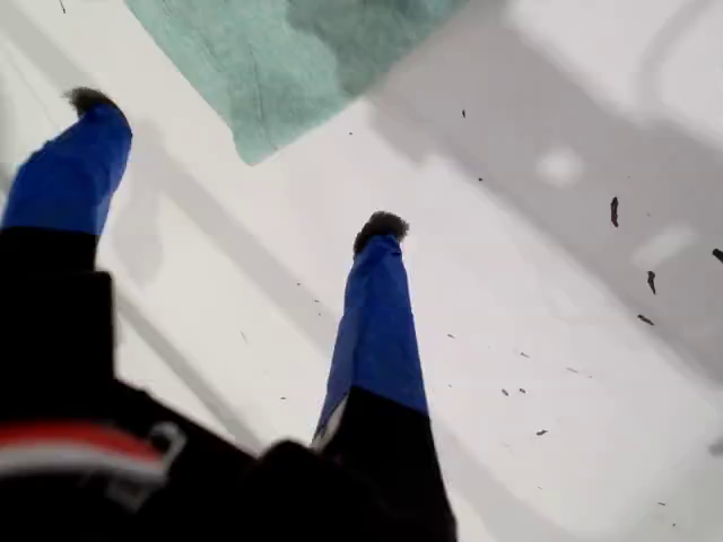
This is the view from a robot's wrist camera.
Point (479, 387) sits 0.273 m from the camera.
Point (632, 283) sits 0.207 m from the camera.
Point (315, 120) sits 0.249 m from the camera.
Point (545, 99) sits 0.191 m from the camera.
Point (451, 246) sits 0.245 m from the camera.
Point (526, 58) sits 0.187 m from the camera.
